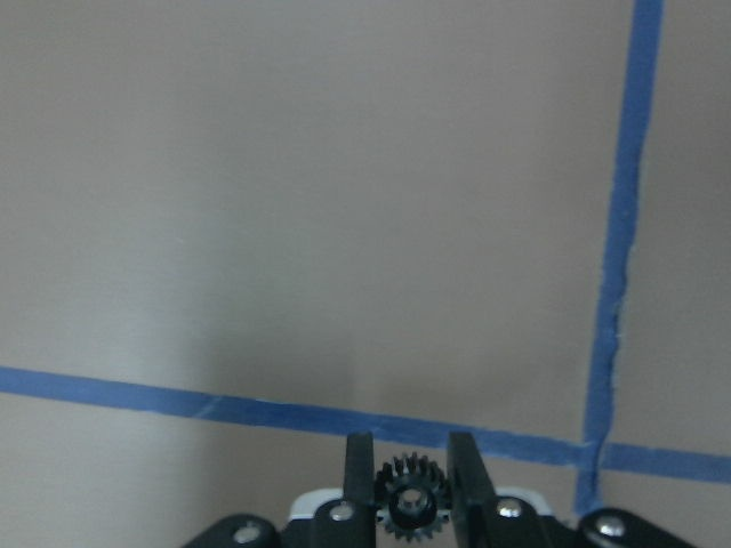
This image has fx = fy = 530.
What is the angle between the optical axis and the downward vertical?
5 deg

